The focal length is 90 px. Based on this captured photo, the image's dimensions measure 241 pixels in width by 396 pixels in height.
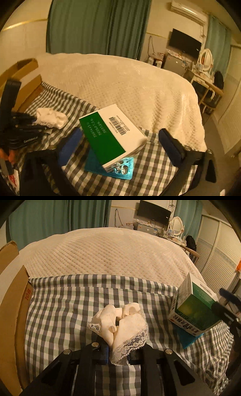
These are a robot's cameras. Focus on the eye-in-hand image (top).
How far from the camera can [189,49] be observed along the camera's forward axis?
1308mm

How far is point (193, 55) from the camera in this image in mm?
1324

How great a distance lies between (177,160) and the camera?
0.06 m

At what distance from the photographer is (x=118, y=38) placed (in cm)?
185.3

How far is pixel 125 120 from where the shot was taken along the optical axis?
13.6 cm

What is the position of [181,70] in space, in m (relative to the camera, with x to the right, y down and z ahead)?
(1.148, -0.561, 1.401)

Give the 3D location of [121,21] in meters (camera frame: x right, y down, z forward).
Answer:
(0.039, -1.839, 1.586)

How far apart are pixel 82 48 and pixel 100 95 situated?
1534 millimetres

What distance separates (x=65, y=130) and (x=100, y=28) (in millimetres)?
2120

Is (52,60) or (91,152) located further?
(52,60)

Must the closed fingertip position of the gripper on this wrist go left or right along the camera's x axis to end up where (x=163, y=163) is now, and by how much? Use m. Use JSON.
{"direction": "right", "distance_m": 0.085}

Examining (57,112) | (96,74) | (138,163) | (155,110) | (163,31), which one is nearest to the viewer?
(138,163)

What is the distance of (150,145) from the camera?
0.18 meters

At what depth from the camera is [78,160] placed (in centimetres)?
14.3

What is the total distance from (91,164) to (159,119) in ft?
0.65

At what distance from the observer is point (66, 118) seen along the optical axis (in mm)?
191

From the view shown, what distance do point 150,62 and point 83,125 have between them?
1652 millimetres

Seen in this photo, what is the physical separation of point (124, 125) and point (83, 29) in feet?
5.62

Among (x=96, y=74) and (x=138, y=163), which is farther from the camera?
(x=96, y=74)

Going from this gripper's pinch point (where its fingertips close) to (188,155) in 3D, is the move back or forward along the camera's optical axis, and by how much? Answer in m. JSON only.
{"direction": "back", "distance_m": 0.075}

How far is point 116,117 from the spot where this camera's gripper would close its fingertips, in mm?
17

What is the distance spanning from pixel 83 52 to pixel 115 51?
887 millimetres

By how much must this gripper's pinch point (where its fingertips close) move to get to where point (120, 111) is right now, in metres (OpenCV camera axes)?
(-0.001, -0.020, 0.019)

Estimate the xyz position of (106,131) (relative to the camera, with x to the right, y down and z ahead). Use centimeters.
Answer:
(-1.9, 4.0, 11.9)

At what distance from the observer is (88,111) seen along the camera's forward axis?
22.6cm

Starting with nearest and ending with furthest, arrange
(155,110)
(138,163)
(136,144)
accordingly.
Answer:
(136,144) < (138,163) < (155,110)
